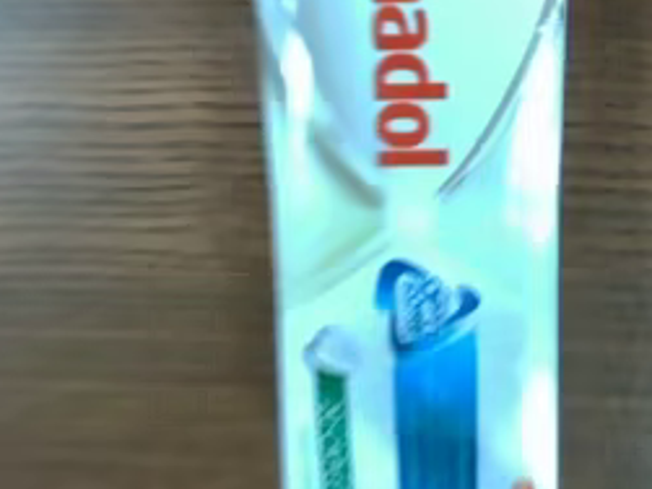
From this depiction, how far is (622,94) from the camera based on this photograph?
156 millimetres

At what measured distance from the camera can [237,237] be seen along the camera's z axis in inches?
6.86

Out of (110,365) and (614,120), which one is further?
(110,365)

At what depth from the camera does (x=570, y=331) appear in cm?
16.9

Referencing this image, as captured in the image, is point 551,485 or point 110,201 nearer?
point 551,485

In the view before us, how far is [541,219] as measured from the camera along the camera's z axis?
0.138m

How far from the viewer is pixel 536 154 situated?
0.444 feet

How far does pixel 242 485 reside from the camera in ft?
0.615

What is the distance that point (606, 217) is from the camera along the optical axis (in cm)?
16.2

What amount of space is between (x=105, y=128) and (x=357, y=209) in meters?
0.060

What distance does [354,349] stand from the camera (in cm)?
14.7

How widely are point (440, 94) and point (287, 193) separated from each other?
30 millimetres

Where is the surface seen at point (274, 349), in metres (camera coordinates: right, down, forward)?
(-0.010, 0.022, 0.179)

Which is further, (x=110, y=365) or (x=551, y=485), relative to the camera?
(x=110, y=365)

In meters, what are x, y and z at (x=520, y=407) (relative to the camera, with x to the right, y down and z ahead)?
(0.035, 0.029, 0.146)

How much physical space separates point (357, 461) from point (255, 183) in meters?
0.058

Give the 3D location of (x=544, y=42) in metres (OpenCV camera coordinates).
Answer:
(0.035, -0.032, 0.131)

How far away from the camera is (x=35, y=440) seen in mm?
192

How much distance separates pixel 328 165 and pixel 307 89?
0.50 inches
